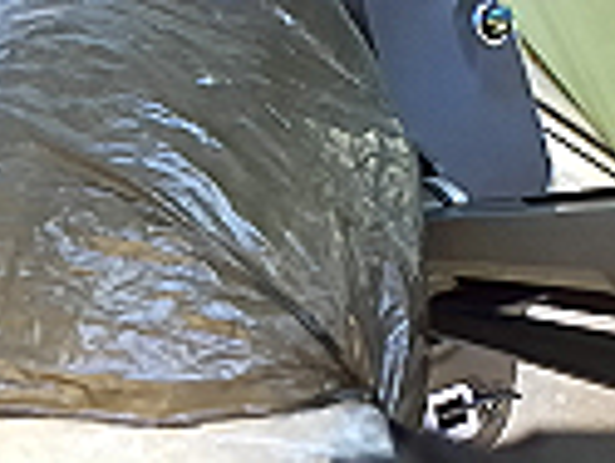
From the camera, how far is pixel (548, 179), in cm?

62 centimetres.

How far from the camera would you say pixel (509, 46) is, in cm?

60 centimetres.

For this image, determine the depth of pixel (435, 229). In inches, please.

8 inches.

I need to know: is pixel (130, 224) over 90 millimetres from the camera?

Yes.

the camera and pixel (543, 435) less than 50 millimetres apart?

No.

